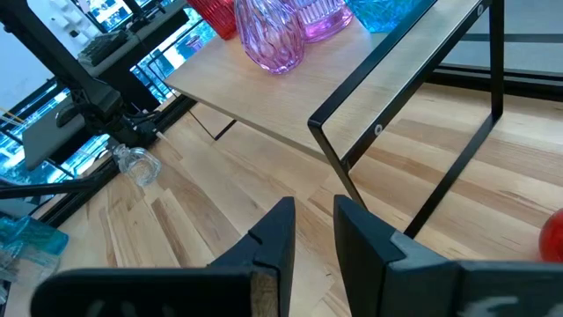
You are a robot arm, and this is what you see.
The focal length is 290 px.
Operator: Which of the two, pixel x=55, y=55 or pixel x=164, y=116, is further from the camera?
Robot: Pixel x=164, y=116
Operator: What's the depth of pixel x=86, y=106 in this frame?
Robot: 0.578m
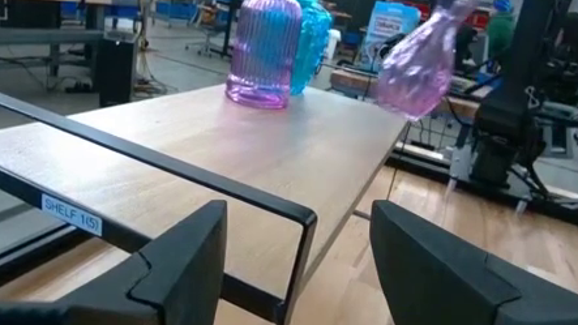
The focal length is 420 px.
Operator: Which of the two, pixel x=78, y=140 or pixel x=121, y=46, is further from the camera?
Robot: Pixel x=121, y=46
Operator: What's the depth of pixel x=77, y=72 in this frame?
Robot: 3.696m
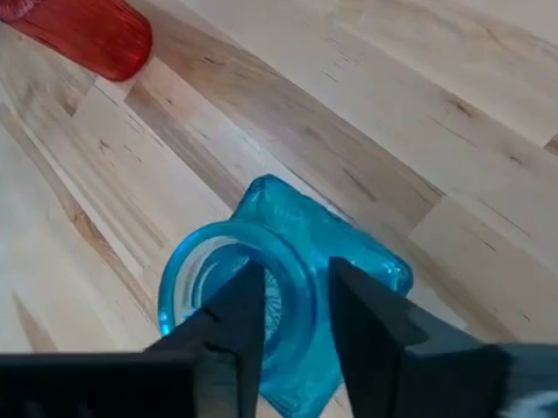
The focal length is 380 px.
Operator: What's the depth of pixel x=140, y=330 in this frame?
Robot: 0.263m
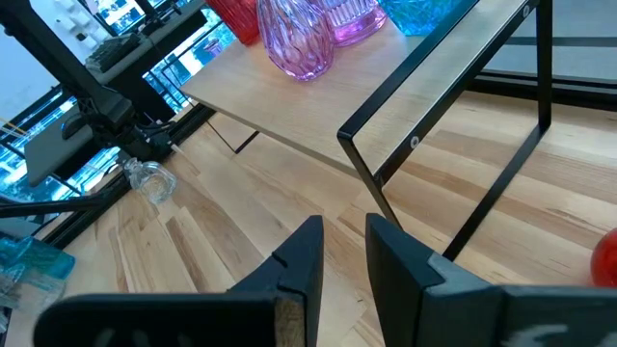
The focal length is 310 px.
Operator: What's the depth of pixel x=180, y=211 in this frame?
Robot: 0.526m
